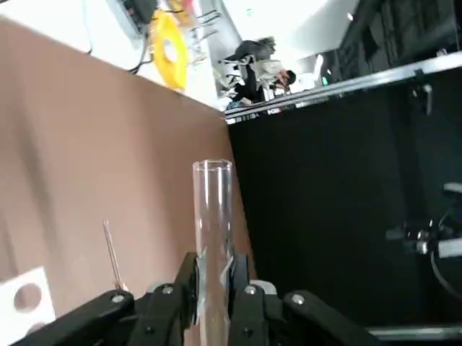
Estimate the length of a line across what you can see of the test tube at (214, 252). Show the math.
True size ~ 1.8 cm
Opposite edges: (197, 253), (232, 252)
Size in the image = sqrt((232 - 197)**2 + (253 - 252)**2) = 35 px
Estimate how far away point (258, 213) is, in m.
1.406
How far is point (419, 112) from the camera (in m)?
1.188
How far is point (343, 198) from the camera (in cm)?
130.2
